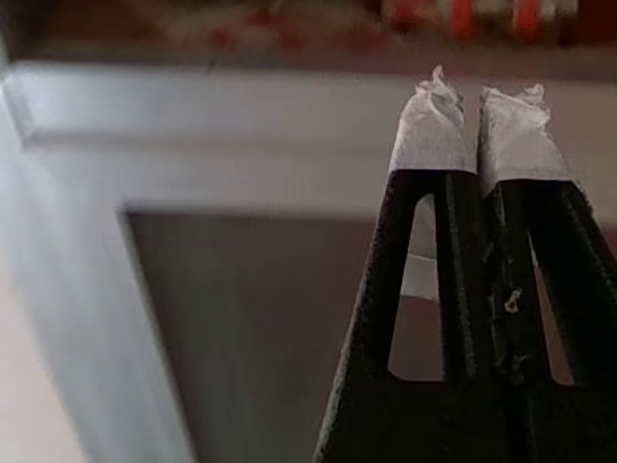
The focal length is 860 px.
farther from lens, pixel (197, 190) or pixel (88, 324)	Pixel (88, 324)
Distance (pixel (28, 391), pixel (133, 279))	22.3 inches
spatial distance pixel (372, 142) to pixel (88, 324)	8.4 inches
pixel (372, 142) camera range	14.8 inches
